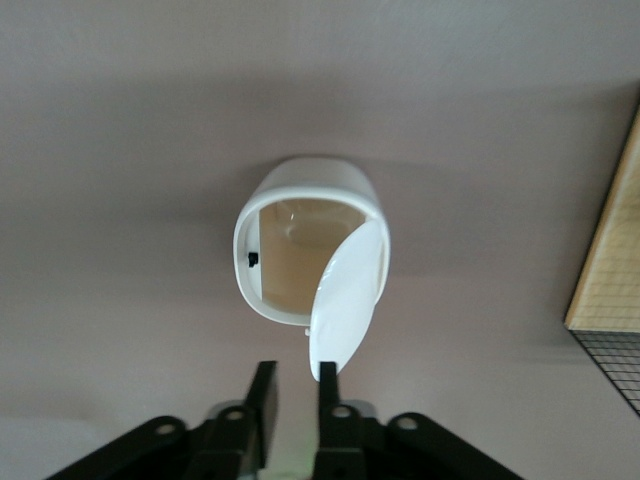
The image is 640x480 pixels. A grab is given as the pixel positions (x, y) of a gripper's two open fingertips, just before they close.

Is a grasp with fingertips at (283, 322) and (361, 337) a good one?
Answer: Yes

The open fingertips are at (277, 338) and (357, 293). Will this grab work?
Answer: Yes

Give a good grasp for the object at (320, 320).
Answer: [[281, 337], [368, 334]]

